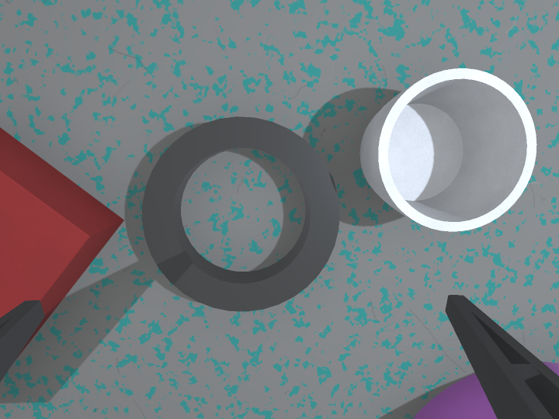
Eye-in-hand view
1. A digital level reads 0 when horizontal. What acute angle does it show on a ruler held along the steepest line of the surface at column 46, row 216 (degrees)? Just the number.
0
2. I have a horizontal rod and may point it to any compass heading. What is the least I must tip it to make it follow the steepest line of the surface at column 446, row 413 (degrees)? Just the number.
82
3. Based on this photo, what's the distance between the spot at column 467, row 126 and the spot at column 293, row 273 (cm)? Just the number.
13.1
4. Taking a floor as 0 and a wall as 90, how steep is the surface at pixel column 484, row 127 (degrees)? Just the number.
84
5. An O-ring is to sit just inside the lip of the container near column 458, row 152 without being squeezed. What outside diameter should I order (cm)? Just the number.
6.7
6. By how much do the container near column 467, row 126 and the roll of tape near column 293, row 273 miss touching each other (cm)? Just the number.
1.9
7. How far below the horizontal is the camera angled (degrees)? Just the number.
82
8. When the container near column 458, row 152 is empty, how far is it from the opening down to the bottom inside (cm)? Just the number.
5.3
